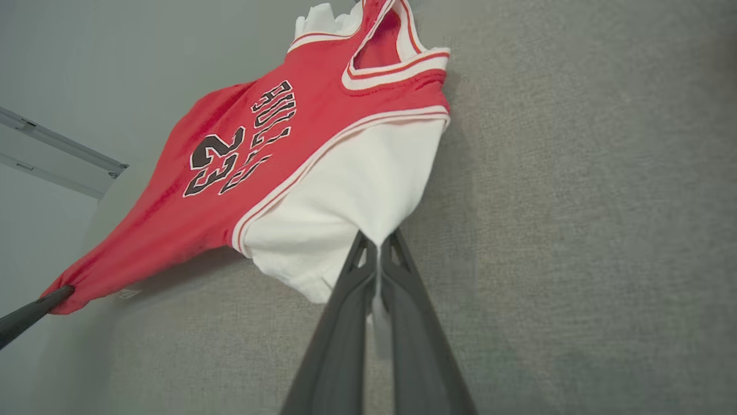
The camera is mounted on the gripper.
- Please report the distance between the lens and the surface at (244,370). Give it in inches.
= 8.0
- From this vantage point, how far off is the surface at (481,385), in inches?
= 5.5
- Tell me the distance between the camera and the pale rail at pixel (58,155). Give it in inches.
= 29.9
